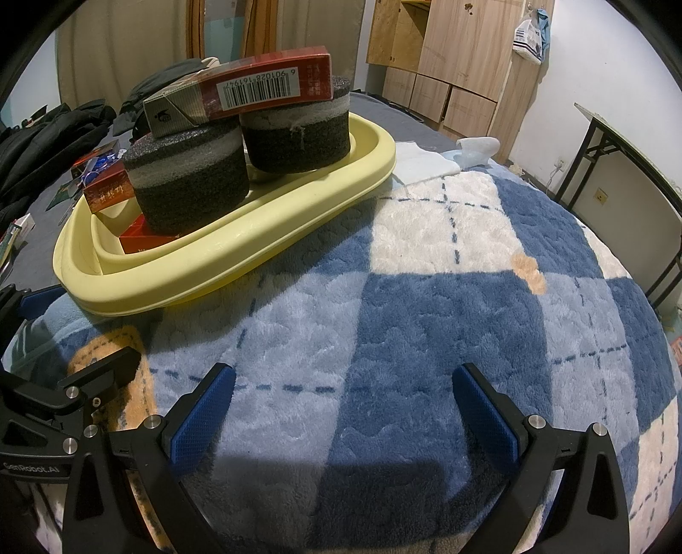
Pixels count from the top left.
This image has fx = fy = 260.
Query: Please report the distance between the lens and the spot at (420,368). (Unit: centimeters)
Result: 10.1 cm.
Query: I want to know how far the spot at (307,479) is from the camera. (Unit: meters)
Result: 0.077 m.
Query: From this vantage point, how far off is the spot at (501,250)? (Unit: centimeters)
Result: 14.6 cm.
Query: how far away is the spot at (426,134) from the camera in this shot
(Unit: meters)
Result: 0.297 m.
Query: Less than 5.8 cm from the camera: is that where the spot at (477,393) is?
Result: Nope.
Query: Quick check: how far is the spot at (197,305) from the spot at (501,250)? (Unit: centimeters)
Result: 17.9 cm.
